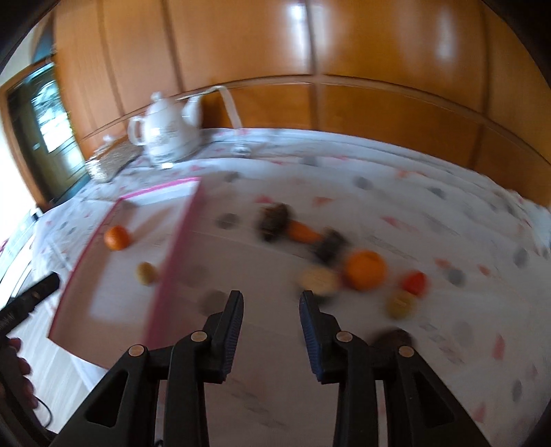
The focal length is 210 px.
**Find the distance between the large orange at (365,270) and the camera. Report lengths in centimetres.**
17.7 cm.

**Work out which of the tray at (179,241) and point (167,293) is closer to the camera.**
Point (167,293).

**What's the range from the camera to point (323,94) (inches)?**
14.1 in.

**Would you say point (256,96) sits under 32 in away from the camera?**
Yes.

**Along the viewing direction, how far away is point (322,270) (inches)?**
7.5 in.

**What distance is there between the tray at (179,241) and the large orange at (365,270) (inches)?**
7.9 in.

